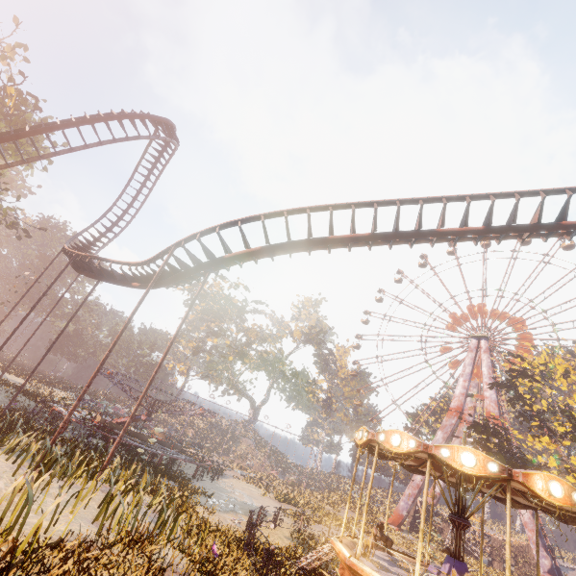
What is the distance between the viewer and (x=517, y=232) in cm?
1232

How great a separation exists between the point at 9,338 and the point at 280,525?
58.2 feet

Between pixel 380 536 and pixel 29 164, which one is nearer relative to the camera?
pixel 380 536

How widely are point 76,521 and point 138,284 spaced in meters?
12.8

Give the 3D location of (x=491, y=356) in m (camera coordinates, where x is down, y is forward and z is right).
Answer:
(9.71, 44.43, 29.12)

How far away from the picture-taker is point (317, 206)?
12712mm

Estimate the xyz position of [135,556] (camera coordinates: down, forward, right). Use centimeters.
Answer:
(514, 591, -294)

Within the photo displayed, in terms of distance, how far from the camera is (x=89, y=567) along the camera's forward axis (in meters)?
4.84

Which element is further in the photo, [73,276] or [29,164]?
[73,276]

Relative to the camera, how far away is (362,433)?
11613 mm

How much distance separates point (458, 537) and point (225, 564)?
774cm

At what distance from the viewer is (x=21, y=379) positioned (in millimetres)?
31132

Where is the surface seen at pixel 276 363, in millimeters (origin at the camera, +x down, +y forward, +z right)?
(13817, 57041, -2169)

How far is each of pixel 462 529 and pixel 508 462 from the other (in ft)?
61.9

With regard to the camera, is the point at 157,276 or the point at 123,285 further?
the point at 123,285

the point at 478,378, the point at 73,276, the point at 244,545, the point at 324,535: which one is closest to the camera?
the point at 244,545

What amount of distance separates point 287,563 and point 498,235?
15.5 metres

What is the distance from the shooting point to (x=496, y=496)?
1347 cm

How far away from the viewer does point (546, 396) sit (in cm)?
2895

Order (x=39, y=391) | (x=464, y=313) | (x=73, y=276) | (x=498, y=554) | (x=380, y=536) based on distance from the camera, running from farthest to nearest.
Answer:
(x=73, y=276) → (x=464, y=313) → (x=498, y=554) → (x=39, y=391) → (x=380, y=536)

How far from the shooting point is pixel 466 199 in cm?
1232

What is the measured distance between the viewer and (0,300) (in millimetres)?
75773

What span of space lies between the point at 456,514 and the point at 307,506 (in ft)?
59.7
